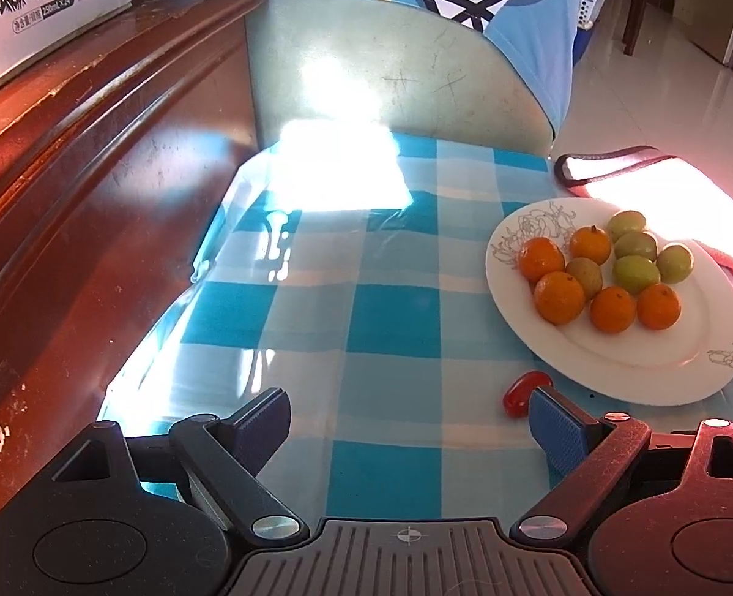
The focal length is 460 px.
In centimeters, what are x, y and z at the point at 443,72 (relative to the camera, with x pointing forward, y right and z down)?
(38.5, 6.9, -21.0)

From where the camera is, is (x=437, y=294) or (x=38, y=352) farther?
(x=437, y=294)

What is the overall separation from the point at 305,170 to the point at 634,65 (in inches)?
82.23

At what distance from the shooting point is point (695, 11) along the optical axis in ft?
7.169

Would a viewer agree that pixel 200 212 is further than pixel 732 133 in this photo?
No

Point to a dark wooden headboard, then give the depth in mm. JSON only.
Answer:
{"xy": [43, 180], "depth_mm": 159}

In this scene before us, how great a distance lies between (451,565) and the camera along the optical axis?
4.9 cm

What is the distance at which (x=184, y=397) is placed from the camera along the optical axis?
0.248m

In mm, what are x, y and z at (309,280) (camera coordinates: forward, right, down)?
(311, -39, -12)

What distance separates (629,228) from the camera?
0.305m

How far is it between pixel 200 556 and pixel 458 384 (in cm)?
21.1

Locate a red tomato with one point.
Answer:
[525,392]

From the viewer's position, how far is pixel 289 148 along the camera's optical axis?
42.4 centimetres

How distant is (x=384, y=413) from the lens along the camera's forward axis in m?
0.238

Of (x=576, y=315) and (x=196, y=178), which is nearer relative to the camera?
(x=576, y=315)

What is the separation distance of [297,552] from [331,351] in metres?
0.214

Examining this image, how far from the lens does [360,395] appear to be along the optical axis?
24.6cm

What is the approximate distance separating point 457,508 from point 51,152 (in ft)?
0.801

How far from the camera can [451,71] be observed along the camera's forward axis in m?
0.383
